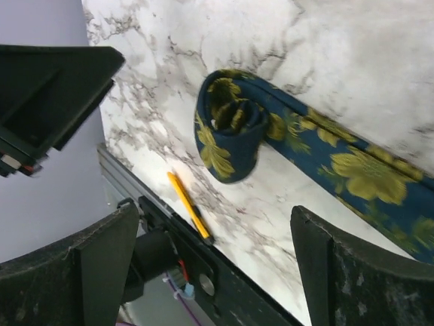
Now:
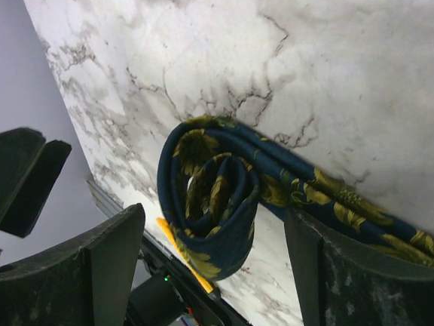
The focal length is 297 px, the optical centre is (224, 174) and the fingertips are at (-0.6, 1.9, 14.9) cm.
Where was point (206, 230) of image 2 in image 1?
[230, 133]
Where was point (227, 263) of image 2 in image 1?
[239, 167]
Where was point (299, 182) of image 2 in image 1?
[297, 116]
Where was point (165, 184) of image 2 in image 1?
[201, 107]
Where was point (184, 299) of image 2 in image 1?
[179, 251]
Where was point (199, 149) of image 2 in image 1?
[224, 94]
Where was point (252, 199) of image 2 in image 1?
[262, 126]
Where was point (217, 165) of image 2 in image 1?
[238, 104]
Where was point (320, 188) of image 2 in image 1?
[311, 120]
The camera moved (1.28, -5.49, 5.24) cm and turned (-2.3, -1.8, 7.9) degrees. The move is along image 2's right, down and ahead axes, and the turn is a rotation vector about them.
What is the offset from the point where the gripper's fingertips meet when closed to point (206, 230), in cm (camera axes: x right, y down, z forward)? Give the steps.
Same point in image 1: (230, 133)
Lens distortion: small
With the camera's turn undone = (230, 133) rotated by (2.3, 1.8, -7.9) degrees = (233, 120)
Disparity in y = 120 - 230 = -110 px
Pixels from centre = 120 - 174 = -54 px
Depth = (focal length · move down - pixels from centre · move ahead) / disparity = (297 · (-5.49) - (-54) · 5.24) / (-110) = (-1630.53 - (-282.96)) / (-110) = -1347.57 / (-110) = 12.3 cm
Right of the camera = (x - centre x) · depth / focal length = (206 - 224) · 12.3 / 297 = -0.7 cm
Down from the camera = (y - centre y) · depth / focal length = (230 - 174) · 12.3 / 297 = 2.3 cm
Offset = (right, down, depth) - fingertips = (-0.7, 2.3, 12.3) - (-0.6, 1.9, 14.9) = (-0.1, 0.4, -2.6) cm
Would closing now pinch that exact spot? maybe
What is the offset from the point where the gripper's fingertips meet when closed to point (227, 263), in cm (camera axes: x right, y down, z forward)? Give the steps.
Same point in image 1: (239, 167)
Lens distortion: small
With the camera's turn undone = (239, 167) rotated by (2.3, 1.8, -7.9) degrees = (246, 152)
Disparity in y = 152 - 263 = -111 px
Pixels from centre = 152 - 174 = -22 px
Depth = (focal length · move down - pixels from centre · move ahead) / disparity = (297 · (-5.49) - (-22) · 5.24) / (-111) = (-1630.53 - (-115.28)) / (-111) = -1515.25 / (-111) = 13.7 cm
Right of the camera = (x - centre x) · depth / focal length = (227 - 224) · 13.7 / 297 = 0.1 cm
Down from the camera = (y - centre y) · depth / focal length = (263 - 174) · 13.7 / 297 = 4.1 cm
Offset = (right, down, depth) - fingertips = (0.1, 4.1, 13.7) - (-0.6, 1.9, 14.9) = (0.7, 2.2, -1.2) cm
Would closing now pinch that exact spot? yes
